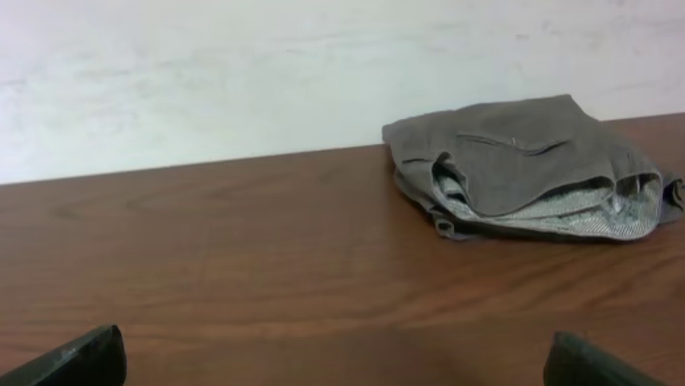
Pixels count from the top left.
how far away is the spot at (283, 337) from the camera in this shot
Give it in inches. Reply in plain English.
In this image, the depth of the spot at (283, 337) is roughly 12.5 inches.
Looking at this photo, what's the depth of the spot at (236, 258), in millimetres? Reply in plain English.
The estimated depth of the spot at (236, 258) from the camera is 410 millimetres.
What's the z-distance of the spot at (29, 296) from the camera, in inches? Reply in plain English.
The z-distance from the camera to the spot at (29, 296) is 15.3 inches.
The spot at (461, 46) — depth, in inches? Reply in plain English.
The spot at (461, 46) is at a depth of 22.3 inches.
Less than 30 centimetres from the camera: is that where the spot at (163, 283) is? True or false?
false
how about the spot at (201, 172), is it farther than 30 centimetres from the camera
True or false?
true
